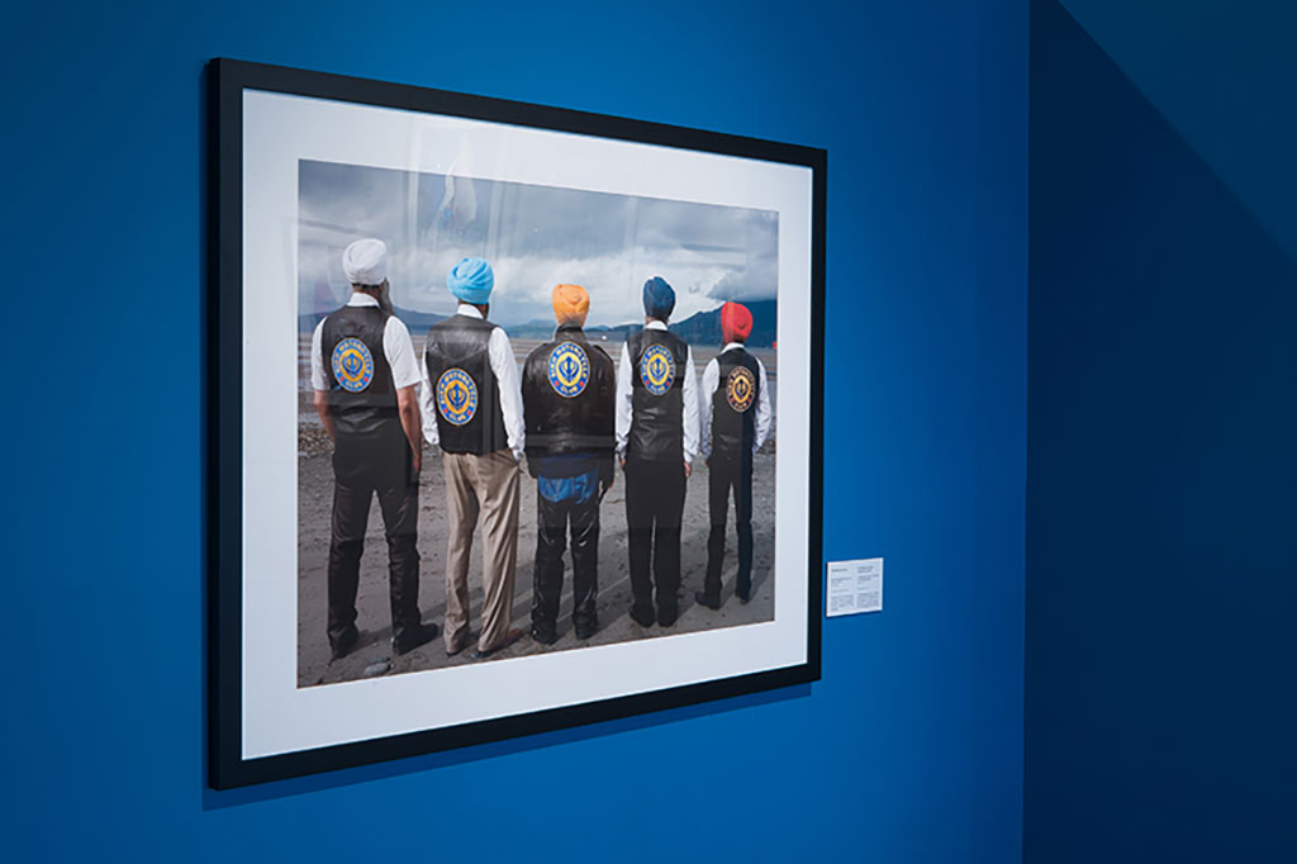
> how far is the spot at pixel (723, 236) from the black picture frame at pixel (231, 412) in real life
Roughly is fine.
0.9 metres
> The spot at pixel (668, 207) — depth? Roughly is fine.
2.1 metres
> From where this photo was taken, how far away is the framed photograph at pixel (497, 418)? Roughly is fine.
2.0 metres
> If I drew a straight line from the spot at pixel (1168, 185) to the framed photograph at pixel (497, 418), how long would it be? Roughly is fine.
1.4 metres
